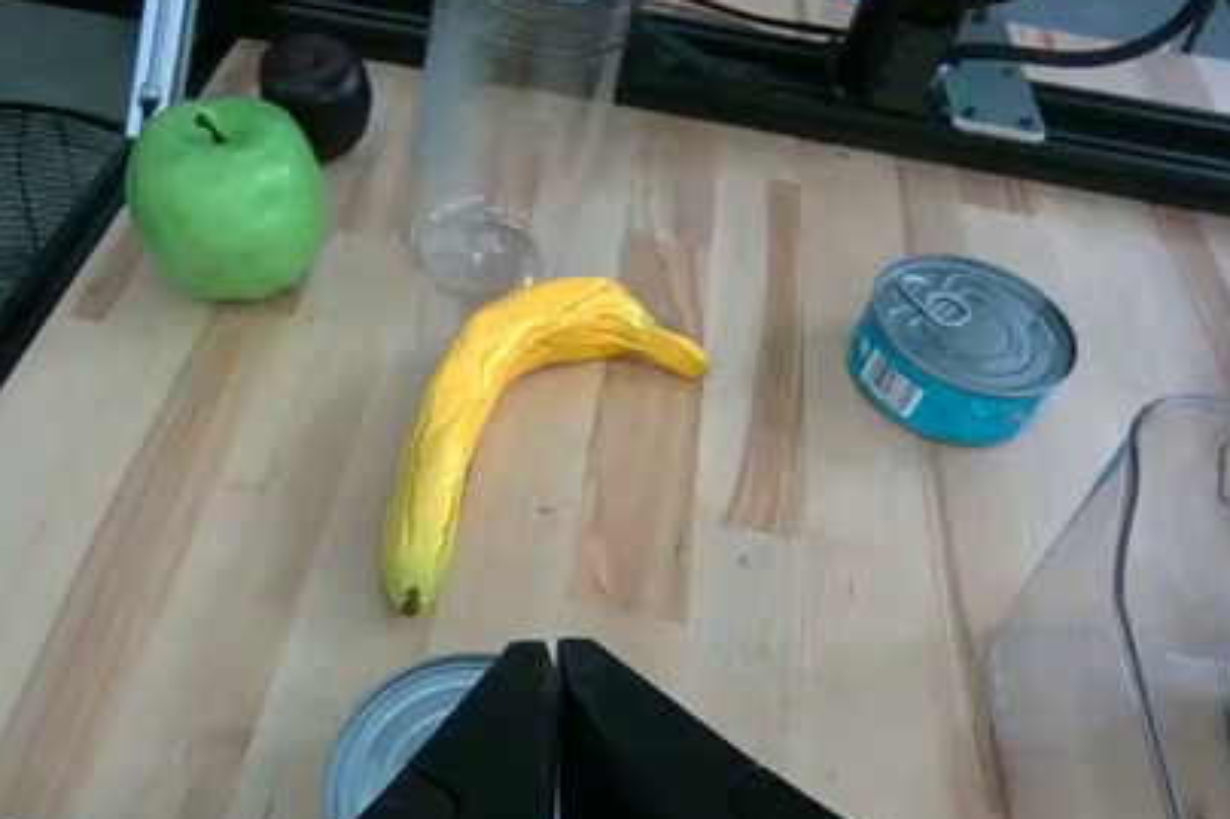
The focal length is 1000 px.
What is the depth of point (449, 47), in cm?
37.9
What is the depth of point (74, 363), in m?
0.395
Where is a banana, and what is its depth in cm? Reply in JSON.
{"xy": [561, 321], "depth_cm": 39.5}
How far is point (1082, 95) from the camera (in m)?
0.559
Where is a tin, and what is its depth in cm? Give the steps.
Location: (960, 348)
Edges: (869, 306), (1046, 394)
Apparent size = sqrt((1046 - 869)^2 + (394 - 306)^2) = 198 px
Real size ≈ 7.7 cm
Distance from the camera = focal length * real size / apparent size = 1000 * 7.7 / 198 = 38.9 cm
